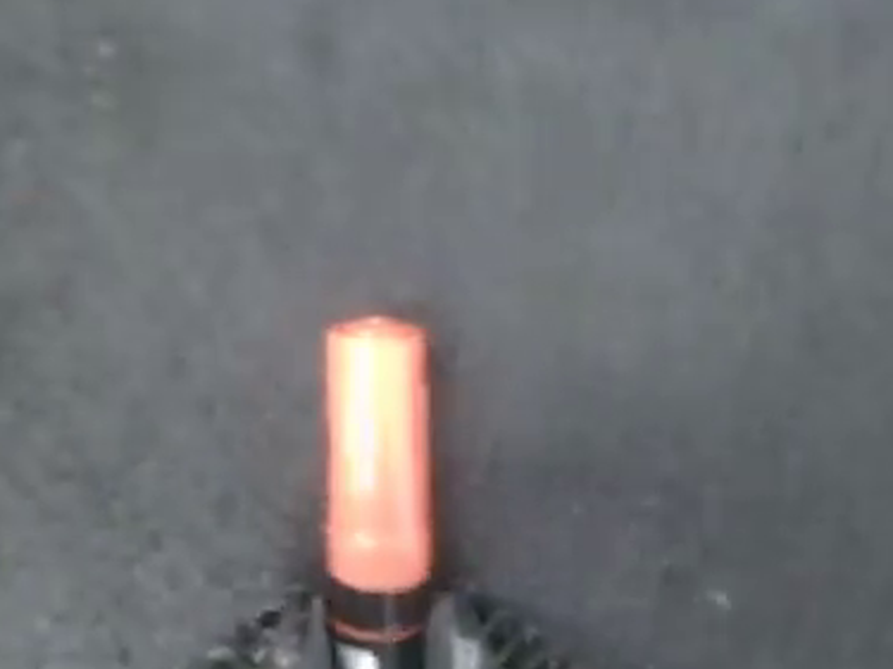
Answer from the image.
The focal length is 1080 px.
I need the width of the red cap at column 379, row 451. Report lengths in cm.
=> 1.0cm
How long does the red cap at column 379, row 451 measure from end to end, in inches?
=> Probably 1.1in.
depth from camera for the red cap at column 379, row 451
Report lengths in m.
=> 0.103m from the camera.
